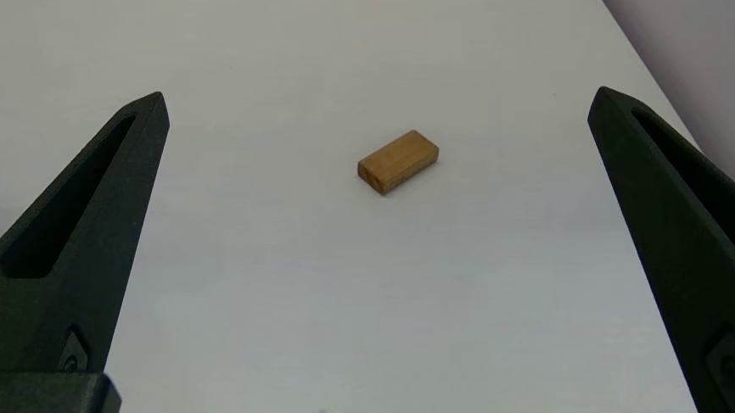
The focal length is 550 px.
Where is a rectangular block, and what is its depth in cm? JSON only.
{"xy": [397, 161], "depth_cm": 43.2}
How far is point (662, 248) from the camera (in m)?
0.095
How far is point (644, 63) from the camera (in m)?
0.608
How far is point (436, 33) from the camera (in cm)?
60.7
